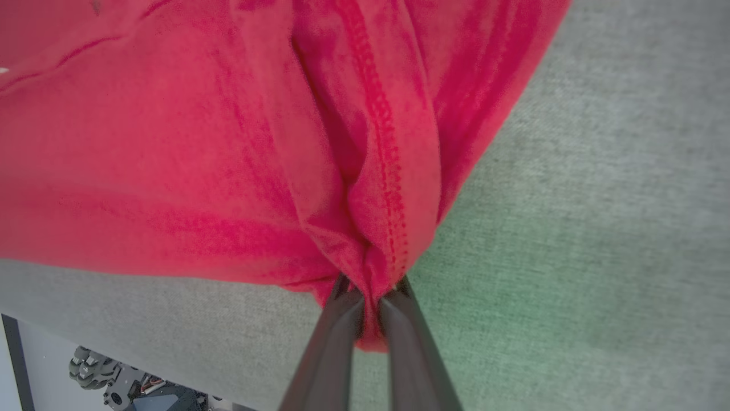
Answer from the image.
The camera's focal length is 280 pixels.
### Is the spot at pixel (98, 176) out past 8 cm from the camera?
Yes

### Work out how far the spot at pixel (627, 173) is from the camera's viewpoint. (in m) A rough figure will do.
~0.08 m

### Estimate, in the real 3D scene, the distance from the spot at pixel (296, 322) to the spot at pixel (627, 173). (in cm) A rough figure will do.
~13 cm

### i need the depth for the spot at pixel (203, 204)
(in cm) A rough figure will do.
~11 cm

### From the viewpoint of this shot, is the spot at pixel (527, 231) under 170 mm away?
Yes

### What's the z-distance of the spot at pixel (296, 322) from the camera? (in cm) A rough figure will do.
~12 cm

